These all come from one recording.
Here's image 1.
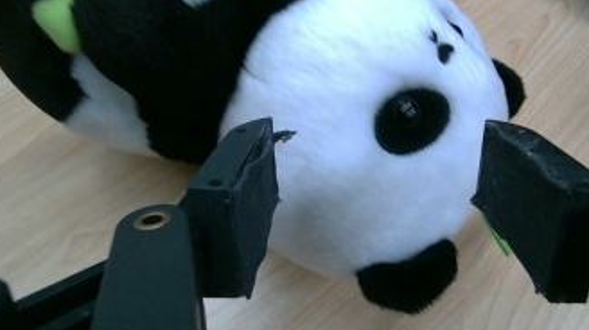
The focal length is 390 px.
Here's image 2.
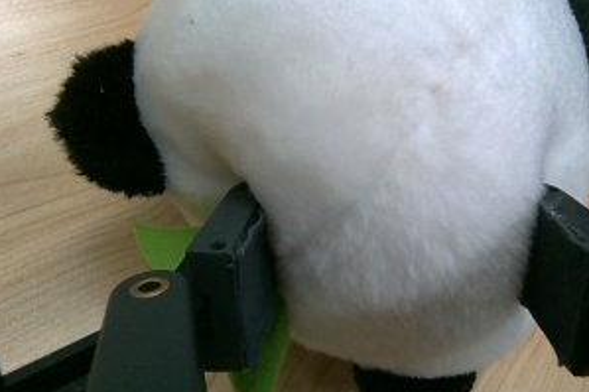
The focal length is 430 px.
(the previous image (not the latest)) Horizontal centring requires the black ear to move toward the left.
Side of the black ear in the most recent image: left.
